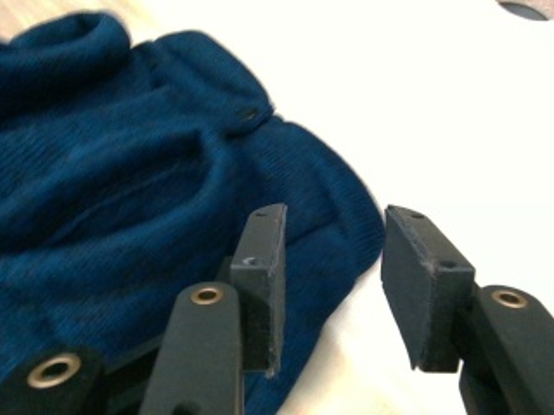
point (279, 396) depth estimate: 0.13 m.
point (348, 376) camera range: 0.14 m.
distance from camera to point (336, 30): 0.23 m.
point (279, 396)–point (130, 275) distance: 0.07 m.
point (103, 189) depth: 0.17 m.
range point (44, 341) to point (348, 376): 0.11 m.
